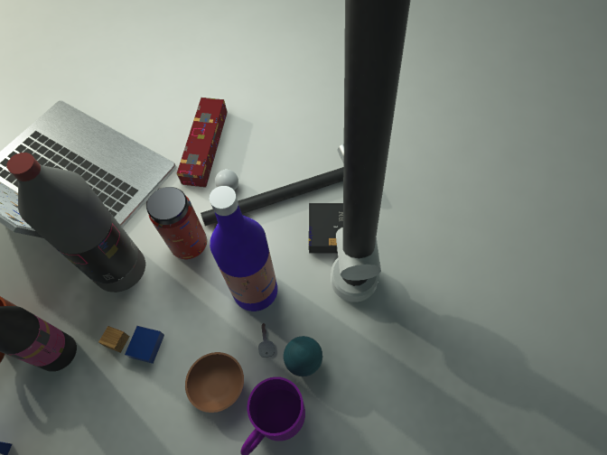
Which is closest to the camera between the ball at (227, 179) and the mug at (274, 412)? The mug
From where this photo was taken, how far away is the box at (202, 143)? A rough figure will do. Approximately 93 centimetres
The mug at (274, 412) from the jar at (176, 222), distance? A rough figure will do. Approximately 32 centimetres
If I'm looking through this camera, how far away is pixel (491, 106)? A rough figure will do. Approximately 100 centimetres
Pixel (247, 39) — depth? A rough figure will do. Approximately 111 centimetres
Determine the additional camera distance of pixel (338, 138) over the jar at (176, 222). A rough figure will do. Approximately 22 centimetres
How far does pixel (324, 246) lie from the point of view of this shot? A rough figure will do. Approximately 83 centimetres
